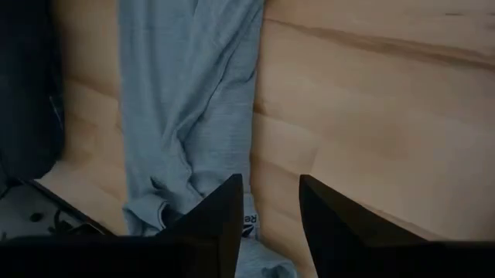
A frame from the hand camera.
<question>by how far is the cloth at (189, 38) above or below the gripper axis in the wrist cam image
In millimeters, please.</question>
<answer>64 millimeters up</answer>
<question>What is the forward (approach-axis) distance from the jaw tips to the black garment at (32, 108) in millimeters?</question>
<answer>~233 millimeters</answer>
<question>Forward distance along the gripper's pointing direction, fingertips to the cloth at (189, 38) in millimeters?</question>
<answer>~208 millimeters</answer>
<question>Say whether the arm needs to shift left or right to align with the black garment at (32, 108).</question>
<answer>left</answer>
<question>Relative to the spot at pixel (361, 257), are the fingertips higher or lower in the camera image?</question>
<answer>higher</answer>
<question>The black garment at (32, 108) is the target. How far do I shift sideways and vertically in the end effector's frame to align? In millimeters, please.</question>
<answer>304 millimeters left and 22 millimeters down</answer>
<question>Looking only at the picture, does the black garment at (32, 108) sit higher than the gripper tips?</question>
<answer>yes</answer>
